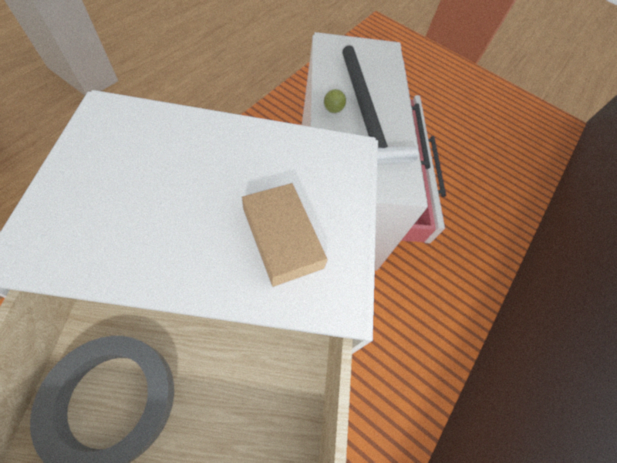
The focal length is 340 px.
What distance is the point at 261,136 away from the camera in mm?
349

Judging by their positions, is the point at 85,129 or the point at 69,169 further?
the point at 85,129

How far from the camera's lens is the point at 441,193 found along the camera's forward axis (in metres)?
0.722

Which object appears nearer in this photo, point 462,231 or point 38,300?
point 38,300

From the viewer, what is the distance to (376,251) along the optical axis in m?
0.687

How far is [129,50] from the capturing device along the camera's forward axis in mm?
2194

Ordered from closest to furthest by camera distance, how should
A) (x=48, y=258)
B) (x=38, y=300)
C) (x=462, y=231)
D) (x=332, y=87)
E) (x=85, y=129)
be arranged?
(x=48, y=258) < (x=38, y=300) < (x=85, y=129) < (x=332, y=87) < (x=462, y=231)

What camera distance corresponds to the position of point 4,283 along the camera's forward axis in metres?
0.255

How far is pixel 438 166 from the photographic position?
2.468 feet

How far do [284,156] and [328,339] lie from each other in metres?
0.198

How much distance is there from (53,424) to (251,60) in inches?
94.02

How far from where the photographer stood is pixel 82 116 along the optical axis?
0.336 m

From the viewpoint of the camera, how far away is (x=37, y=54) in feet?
6.858

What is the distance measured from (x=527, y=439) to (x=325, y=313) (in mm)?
369

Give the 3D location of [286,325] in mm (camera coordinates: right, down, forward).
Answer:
(-17, 73, 264)

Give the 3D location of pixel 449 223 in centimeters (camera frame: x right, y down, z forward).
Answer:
(35.5, -2.0, 85.9)
